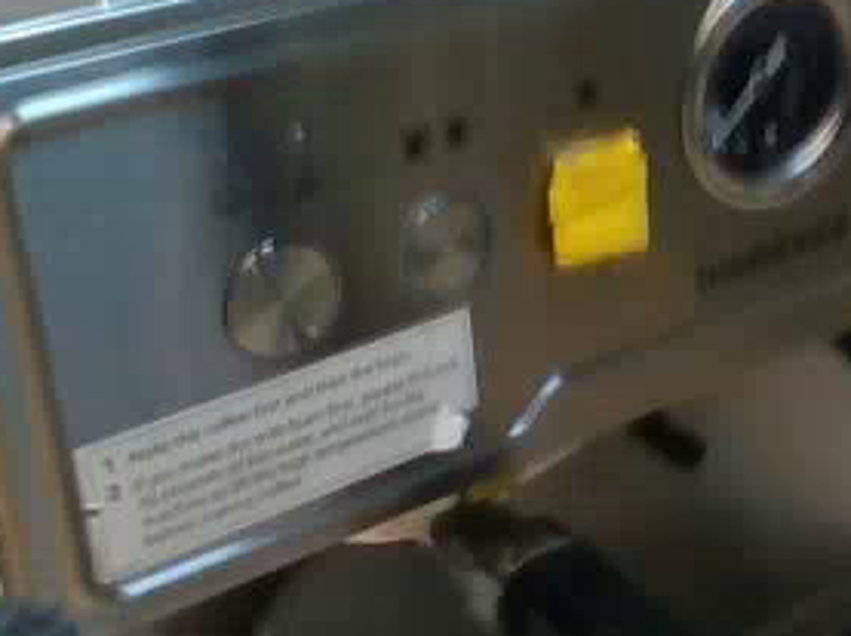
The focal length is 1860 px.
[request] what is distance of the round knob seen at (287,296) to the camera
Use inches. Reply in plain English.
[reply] I'd say 11 inches.
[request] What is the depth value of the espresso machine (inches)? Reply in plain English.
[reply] Looks like 11 inches.
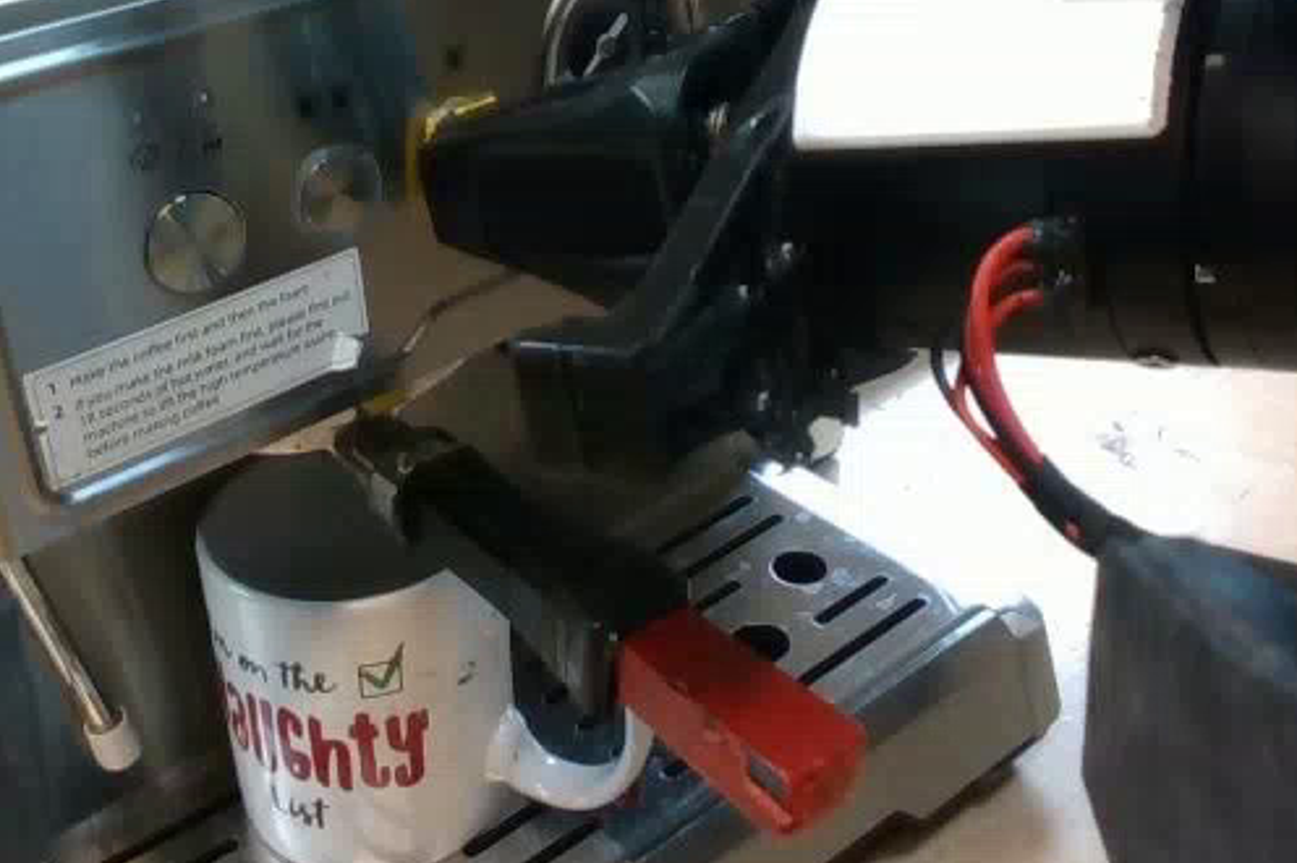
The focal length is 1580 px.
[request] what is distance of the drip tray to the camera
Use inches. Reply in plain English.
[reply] I'd say 19 inches.
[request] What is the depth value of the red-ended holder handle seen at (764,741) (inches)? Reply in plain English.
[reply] Looks like 11 inches.
